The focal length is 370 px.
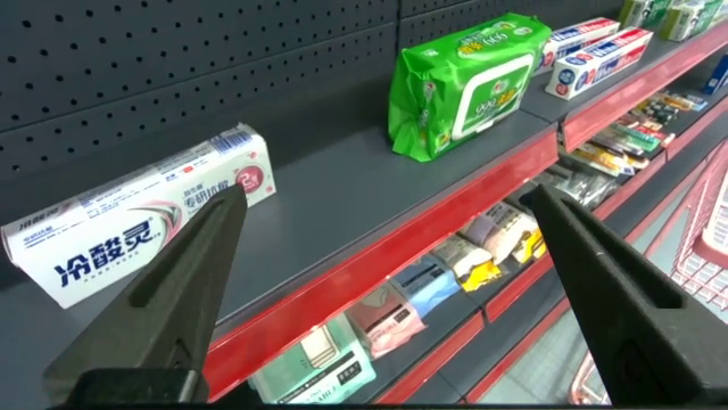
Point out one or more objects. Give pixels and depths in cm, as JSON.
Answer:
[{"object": "shelved toothpaste box", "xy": [137, 245], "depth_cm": 29.9}]

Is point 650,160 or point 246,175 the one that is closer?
point 246,175

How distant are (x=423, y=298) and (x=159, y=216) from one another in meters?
0.535

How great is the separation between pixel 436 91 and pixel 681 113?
4.557ft

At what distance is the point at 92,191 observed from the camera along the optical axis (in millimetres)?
287

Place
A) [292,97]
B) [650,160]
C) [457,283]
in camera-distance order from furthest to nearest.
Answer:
[650,160], [457,283], [292,97]

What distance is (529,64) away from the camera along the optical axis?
0.409 metres

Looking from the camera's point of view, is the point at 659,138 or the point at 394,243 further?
the point at 659,138

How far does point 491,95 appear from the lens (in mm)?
392

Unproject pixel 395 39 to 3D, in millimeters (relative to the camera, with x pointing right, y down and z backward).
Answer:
(52, -292, -623)

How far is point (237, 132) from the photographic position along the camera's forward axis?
33.5cm

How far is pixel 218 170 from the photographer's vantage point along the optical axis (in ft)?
1.045

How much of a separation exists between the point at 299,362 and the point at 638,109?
1363 millimetres

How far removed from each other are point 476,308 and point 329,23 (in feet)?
1.937

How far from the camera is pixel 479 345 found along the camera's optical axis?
1.103 meters

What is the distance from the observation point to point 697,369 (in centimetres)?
6.5

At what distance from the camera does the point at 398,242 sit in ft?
1.124

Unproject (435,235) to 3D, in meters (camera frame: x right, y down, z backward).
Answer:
(0.071, 0.023, -0.370)
